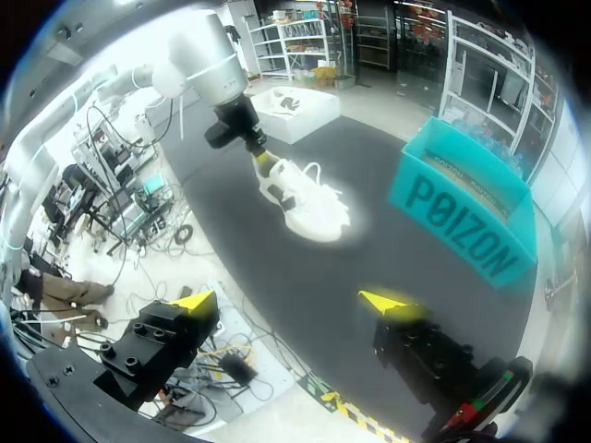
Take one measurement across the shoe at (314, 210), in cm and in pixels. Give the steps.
Physical span ≈ 20.2 cm
Endpoints: (277, 161), (336, 239)
Span in pixels = √((336 − 277)² + (239 − 161)²) = 98 px
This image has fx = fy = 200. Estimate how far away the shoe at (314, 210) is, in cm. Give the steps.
Distance = focal length × physical span / span in pixels = 200 × 20.2 / 98 = 41.2 cm
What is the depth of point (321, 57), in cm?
264.6
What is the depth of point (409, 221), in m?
0.41
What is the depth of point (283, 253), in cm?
42.3
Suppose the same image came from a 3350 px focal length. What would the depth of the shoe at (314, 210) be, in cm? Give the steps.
Distance = focal length × physical span / span in pixels = 3350 × 20.2 / 98 = 690.5 cm
